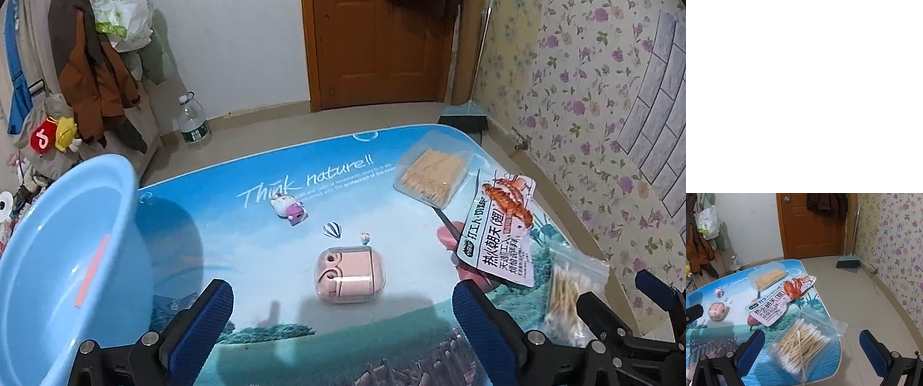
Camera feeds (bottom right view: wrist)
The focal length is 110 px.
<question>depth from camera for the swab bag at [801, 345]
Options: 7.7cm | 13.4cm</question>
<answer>13.4cm</answer>
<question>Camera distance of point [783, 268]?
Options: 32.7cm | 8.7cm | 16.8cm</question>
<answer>32.7cm</answer>
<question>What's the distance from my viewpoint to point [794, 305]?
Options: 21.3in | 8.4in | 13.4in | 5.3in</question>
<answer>8.4in</answer>
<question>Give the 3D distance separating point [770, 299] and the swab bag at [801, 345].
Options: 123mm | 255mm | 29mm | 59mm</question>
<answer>123mm</answer>
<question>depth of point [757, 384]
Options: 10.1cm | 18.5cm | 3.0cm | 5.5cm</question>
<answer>10.1cm</answer>
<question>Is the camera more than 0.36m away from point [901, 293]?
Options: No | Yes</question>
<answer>Yes</answer>
